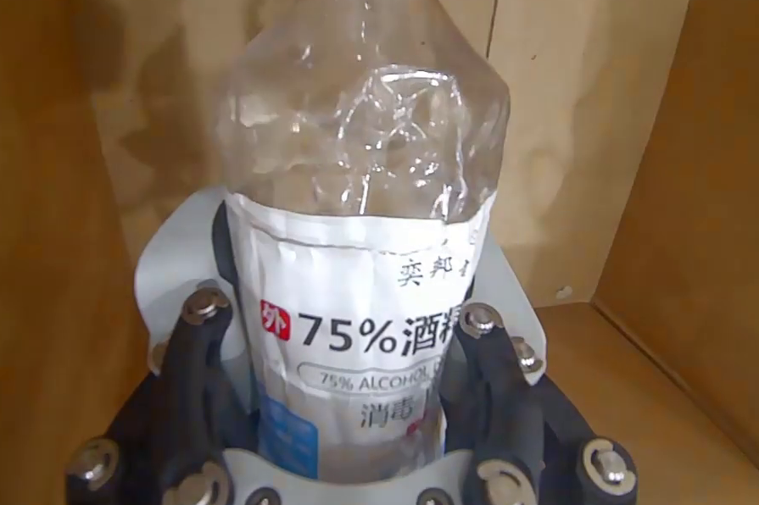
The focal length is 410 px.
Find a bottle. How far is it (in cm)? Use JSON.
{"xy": [362, 123], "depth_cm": 7.1}
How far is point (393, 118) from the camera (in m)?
0.072
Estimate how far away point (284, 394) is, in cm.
9.2
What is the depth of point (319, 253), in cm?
7.5
